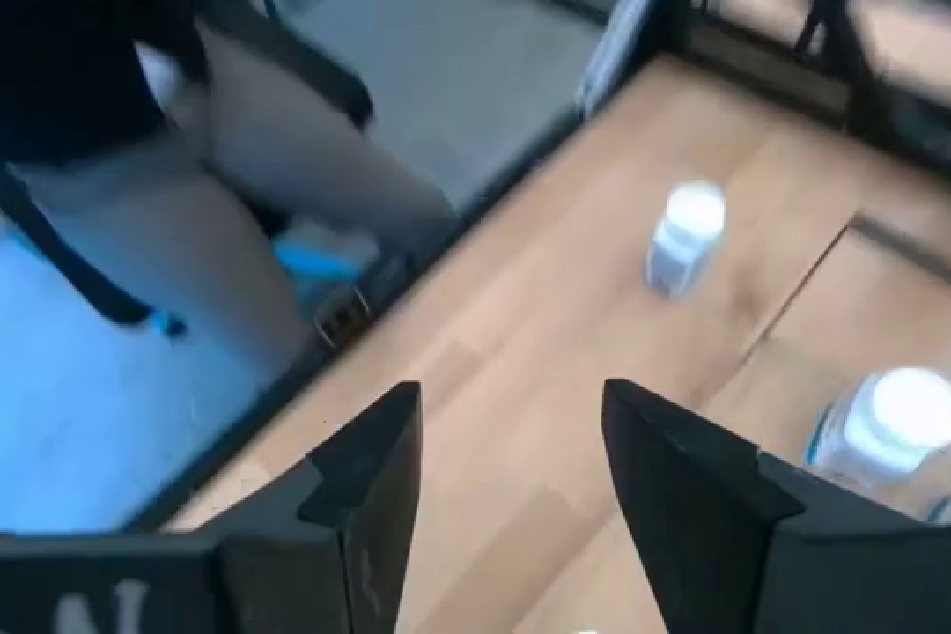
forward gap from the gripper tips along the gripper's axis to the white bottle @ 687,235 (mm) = 297
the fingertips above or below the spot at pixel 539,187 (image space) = below
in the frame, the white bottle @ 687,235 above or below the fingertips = above
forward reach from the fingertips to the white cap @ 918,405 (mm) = 149
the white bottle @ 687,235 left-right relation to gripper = right
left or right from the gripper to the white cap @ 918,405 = right
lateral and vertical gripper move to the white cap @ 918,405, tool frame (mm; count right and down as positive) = [213, 83]
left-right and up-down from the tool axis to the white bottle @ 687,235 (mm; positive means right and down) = [145, 31]
